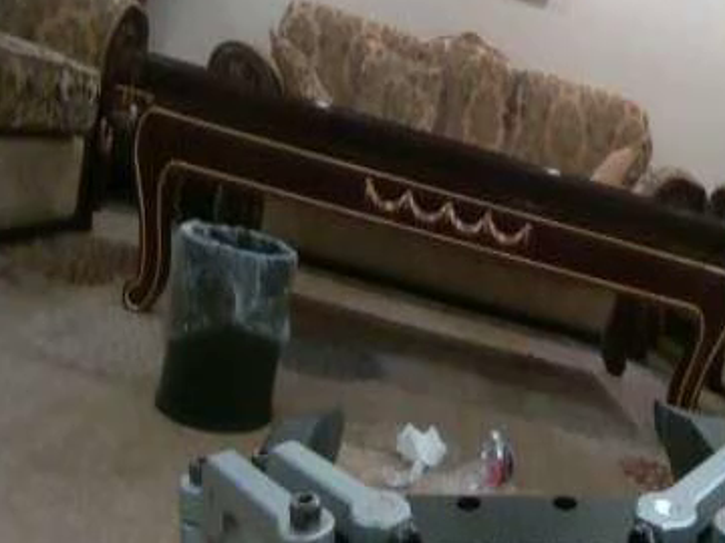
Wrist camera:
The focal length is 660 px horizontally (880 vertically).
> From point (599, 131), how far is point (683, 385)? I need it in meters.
1.81 metres
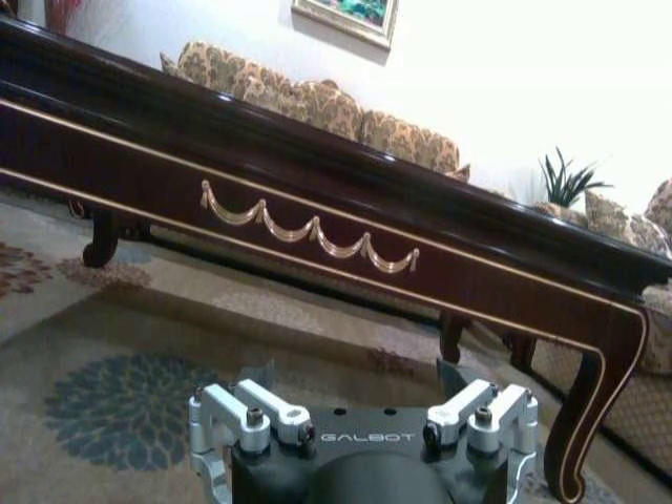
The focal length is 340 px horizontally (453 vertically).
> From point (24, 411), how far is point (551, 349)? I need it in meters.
1.83 metres
